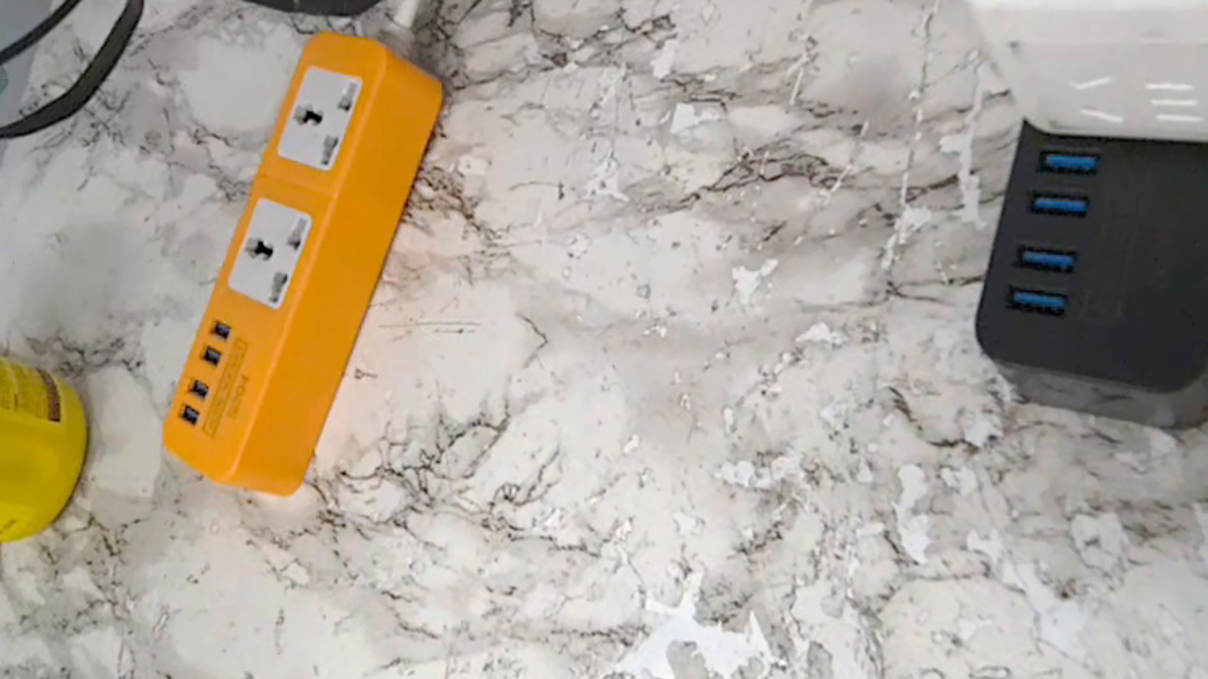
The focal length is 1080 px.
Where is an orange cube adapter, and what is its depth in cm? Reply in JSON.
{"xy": [300, 271], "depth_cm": 37.7}
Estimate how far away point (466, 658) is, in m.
0.343
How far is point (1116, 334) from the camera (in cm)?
23.3
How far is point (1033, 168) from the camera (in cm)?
25.3
